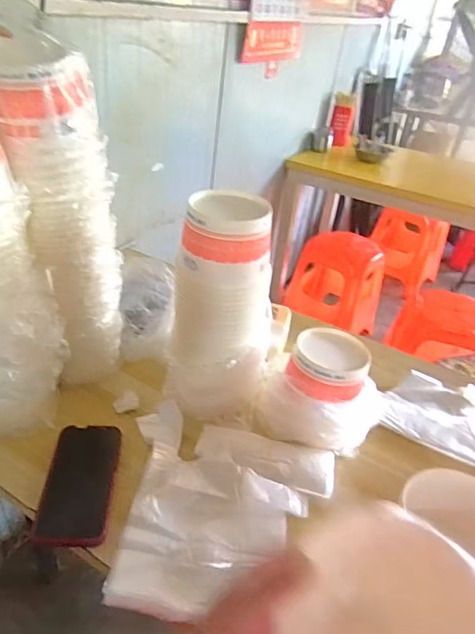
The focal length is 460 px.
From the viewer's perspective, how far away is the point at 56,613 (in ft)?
3.21

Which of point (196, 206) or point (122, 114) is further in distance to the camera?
point (122, 114)

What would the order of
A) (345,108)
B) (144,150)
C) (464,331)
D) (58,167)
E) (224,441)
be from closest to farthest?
(58,167), (224,441), (144,150), (464,331), (345,108)

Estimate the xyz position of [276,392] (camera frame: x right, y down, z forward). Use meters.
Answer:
(0.052, 0.103, 0.618)

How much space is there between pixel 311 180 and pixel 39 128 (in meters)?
1.50

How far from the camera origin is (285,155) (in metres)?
1.76

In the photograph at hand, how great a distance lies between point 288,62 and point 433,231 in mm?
1177

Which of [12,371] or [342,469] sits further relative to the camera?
[342,469]

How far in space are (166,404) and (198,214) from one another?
0.869 feet

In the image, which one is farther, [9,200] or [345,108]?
[345,108]

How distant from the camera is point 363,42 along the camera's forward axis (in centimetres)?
213.2

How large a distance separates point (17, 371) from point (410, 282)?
2244 millimetres

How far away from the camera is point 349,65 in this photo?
2.06 meters

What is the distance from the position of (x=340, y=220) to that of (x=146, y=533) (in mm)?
2229

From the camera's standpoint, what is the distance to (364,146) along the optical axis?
1901mm

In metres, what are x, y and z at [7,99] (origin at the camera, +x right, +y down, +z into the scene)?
(-0.234, -0.219, 0.467)

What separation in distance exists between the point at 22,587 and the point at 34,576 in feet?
0.11

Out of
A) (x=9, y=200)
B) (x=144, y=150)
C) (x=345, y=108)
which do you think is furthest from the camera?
(x=345, y=108)

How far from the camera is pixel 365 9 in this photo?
1977 millimetres

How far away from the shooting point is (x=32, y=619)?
951mm

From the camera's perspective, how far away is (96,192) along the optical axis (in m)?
0.56

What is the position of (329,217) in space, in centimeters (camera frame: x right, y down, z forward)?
(45.6, -49.3, 239.1)

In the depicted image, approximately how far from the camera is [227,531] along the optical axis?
497 mm
